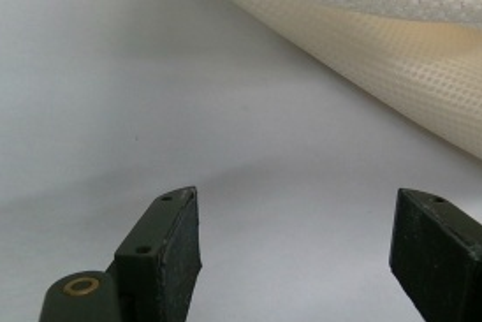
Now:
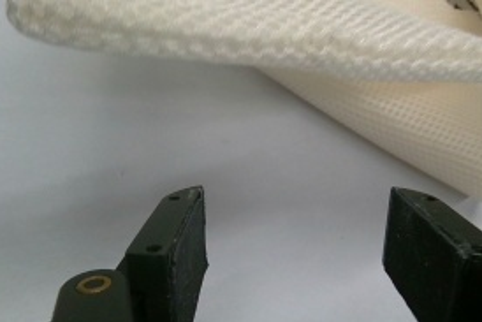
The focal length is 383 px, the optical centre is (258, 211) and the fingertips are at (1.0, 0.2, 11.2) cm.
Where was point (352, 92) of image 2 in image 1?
[379, 56]
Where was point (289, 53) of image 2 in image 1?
out of view
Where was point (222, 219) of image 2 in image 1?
[232, 198]
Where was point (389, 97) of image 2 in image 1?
[419, 61]
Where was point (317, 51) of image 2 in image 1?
out of view
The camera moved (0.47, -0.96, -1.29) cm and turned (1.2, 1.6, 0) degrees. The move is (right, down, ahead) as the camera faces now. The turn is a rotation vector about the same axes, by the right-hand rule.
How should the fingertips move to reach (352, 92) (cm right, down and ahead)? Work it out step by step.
Same point in image 1: (379, 56)
Lens distortion: small
Without the rotation = (379, 56) rotated by (-1.2, -1.6, 0) degrees = (366, 67)
Parallax in y = 67 − 92 = -25 px
Pixels from centre = 67 − 211 = -144 px
Depth = (focal length × move down − pixels from centre × move ahead) / parallax = (383 × (-0.96) − (-144) × (-1.29)) / (-25) = (-367.68 − 185.76) / (-25) = -553.44 / (-25) = 22.1 cm
Right of the camera = (x − centre x) × depth / focal length = (352 − 258) × 22.1 / 383 = 5.4 cm
Down from the camera = (y − centre y) × depth / focal length = (92 − 211) × 22.1 / 383 = -6.9 cm
From the fingertips = (right, down, depth) − fingertips = (5.4, -6.9, 22.1) − (1.0, 0.2, 11.2) = (4.4, -7.1, 10.9) cm
Between the fingers? no
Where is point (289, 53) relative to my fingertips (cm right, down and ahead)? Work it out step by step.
Same point in image 1: out of view, so can't triangulate
Estimated depth ≈ 14.0 cm
Right of the camera = (x − centre x) × depth / focal length = (289 − 258) × 14.0 / 383 = 1.1 cm
Down from the camera = (y − centre y) × depth / focal length = (53 − 211) × 14.0 / 383 = -5.8 cm
From the fingertips = (right, down, depth) − fingertips = (1.1, -5.8, 14.0) − (1.0, 0.2, 11.2) = (0.1, -6.0, 2.8) cm
Between the fingers? no
